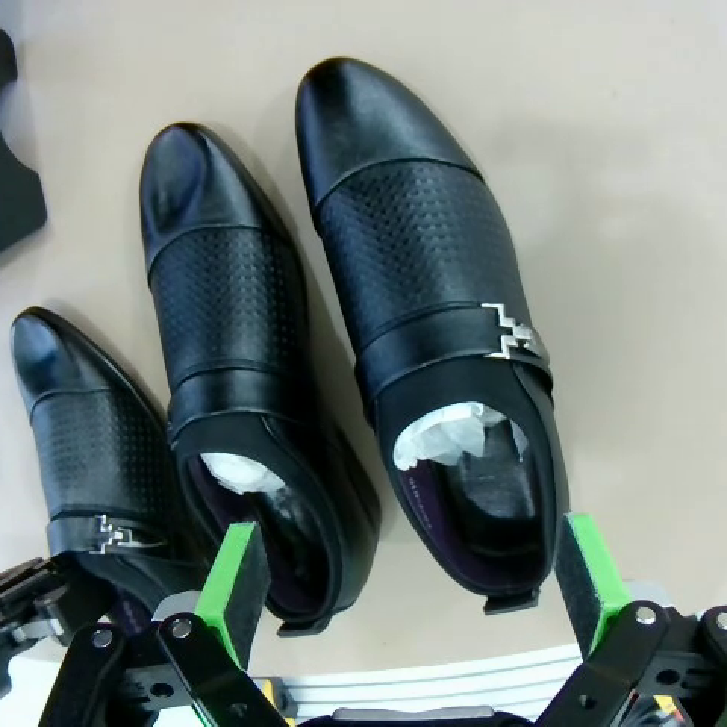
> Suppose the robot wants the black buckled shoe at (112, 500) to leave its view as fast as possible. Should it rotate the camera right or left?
right
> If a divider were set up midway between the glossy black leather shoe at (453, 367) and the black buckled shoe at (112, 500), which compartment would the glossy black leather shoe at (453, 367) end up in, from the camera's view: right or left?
right
